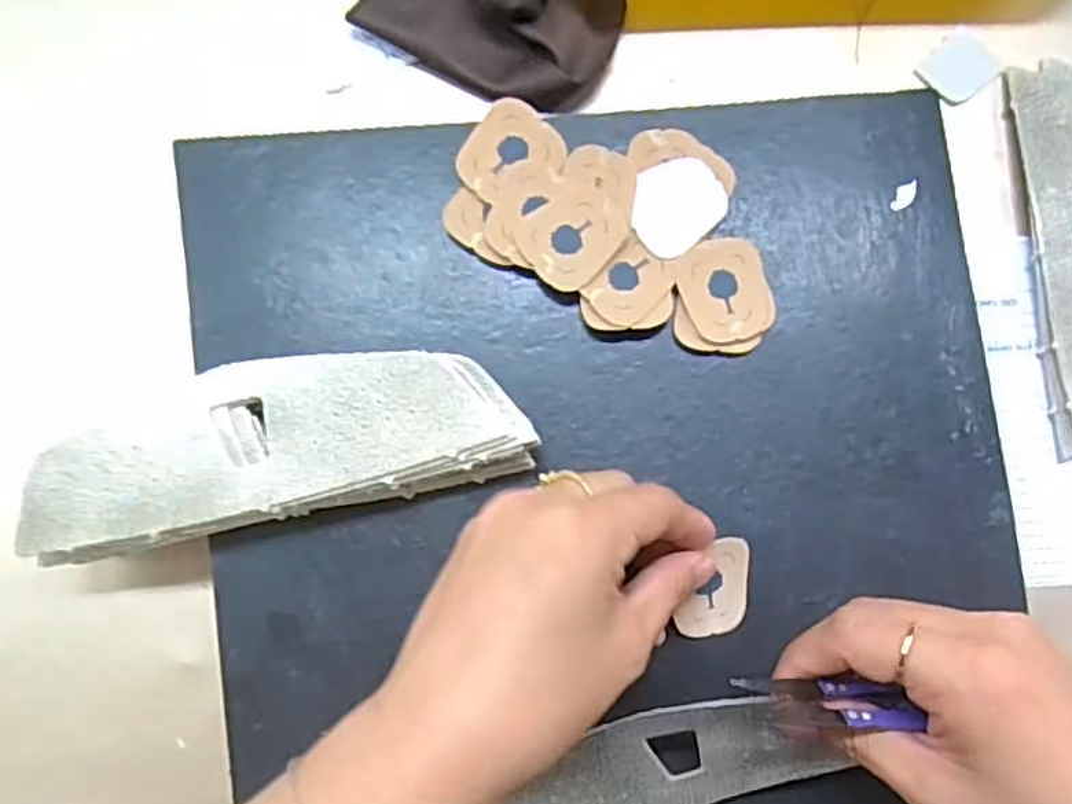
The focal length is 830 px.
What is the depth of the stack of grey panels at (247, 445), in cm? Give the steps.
Opposite edges: (15, 536), (537, 429)
Actual size ~ 19.0 cm
Size in pixels = sqrt((537 - 15)**2 + (536 - 429)**2) = 533 px
Depth = focal length * actual size / size in pixels = 830 * 19.0 / 533 = 29.6 cm
